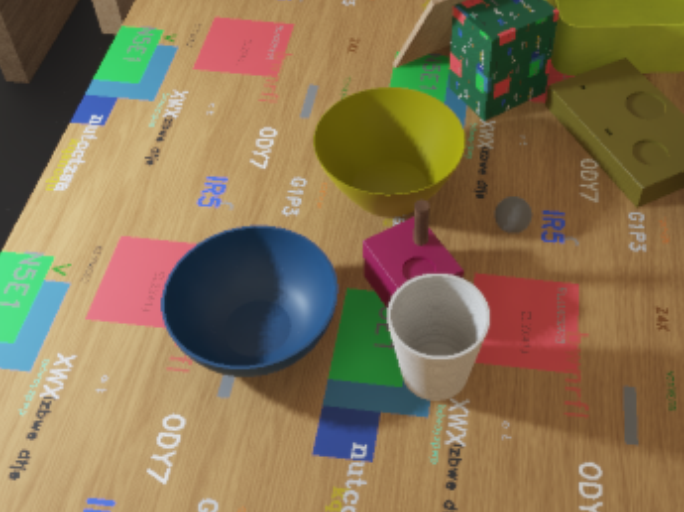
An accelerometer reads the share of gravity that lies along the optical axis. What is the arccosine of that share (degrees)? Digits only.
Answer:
38
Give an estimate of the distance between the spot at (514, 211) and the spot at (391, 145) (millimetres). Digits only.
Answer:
175
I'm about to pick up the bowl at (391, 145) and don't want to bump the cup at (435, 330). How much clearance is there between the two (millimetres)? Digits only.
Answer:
114
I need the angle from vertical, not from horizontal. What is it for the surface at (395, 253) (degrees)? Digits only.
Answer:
89
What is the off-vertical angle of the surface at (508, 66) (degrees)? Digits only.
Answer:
0
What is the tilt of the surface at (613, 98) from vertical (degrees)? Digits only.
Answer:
89
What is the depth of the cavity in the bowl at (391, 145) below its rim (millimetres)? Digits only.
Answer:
77
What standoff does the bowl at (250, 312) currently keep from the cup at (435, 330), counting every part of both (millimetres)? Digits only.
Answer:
57
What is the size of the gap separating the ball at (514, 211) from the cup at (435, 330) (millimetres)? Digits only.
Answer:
143
